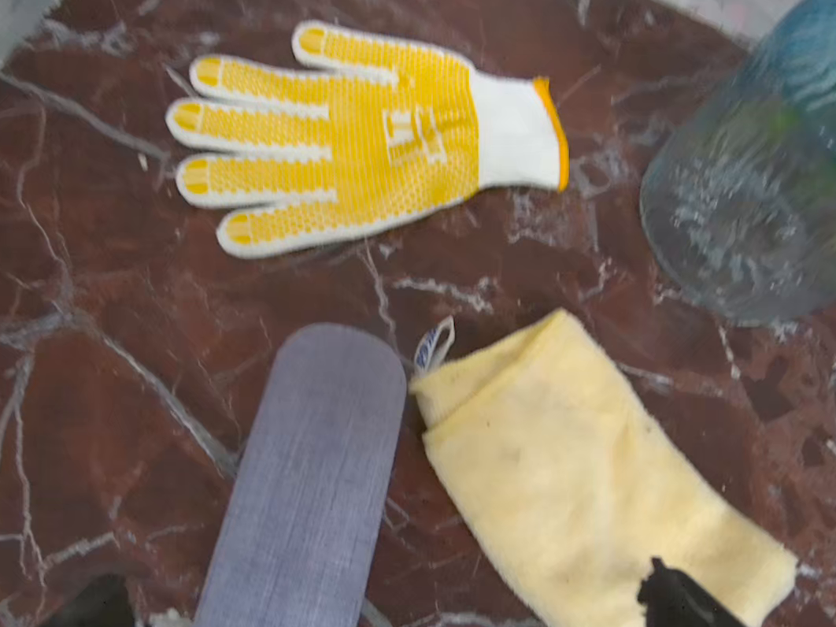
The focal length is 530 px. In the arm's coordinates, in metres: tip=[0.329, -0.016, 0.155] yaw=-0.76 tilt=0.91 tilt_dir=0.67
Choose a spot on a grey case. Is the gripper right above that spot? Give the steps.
Grey case: pixel (288, 526)
Going straight down, the gripper lands at: (335, 579)
Gap right in the picture ≈ -0.018 m
Gap up in the picture ≈ 0.016 m
Picture right, in the arm's axes = (cos(yaw), sin(yaw)) = (cos(-0.76), sin(-0.76)) = (0.725, -0.689)
Picture up, in the arm's axes = (-sin(yaw), cos(yaw)) = (0.689, 0.725)
Move = gap right · picture right + gap up · picture up = -0.018 · (0.725, -0.689) + 0.016 · (0.689, 0.725) = (-0.002, 0.024) m
Goal = tip + move = (0.329, -0.016) + (-0.002, 0.024) = (0.327, 0.008) m
Length of the move = √((-0.002)² + 0.024²) = 0.024 m
Lined up (within 0.02 m)? 0.024 ≥ 0.02, so no
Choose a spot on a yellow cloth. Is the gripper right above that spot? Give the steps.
Yellow cloth: pixel (575, 468)
Going straight down, the gripper lands at: (335, 579)
Gap right in the picture ≈ 0.103 m
Gap up in the picture ≈ 0.040 m
Picture right, in the arm's axes = (cos(yaw), sin(yaw)) = (cos(-0.76), sin(-0.76)) = (0.725, -0.689)
Picture up, in the arm's axes = (-sin(yaw), cos(yaw)) = (0.689, 0.725)
Move = gap right · picture right + gap up · picture up = 0.103 · (0.725, -0.689) + 0.040 · (0.689, 0.725) = (0.102, -0.042) m
Goal = tip + move = (0.329, -0.016) + (0.102, -0.042) = (0.431, -0.058) m
Length of the move = √(0.102² + (-0.042)²) = 0.110 m
Lined up (within 0.02 m)? 0.110 ≥ 0.02, so no
